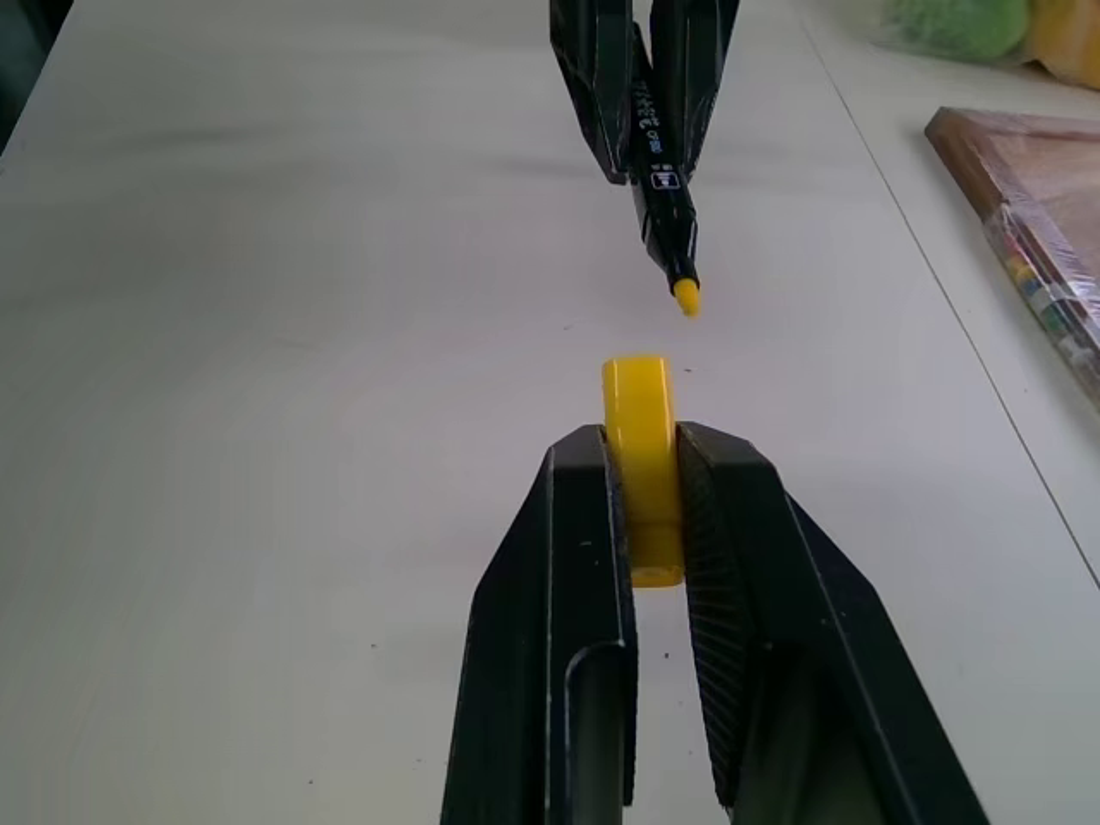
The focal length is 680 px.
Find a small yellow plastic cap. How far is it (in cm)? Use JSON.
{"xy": [641, 430], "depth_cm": 9.4}
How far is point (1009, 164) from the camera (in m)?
0.366
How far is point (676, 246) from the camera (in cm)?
14.2
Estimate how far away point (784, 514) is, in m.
0.070
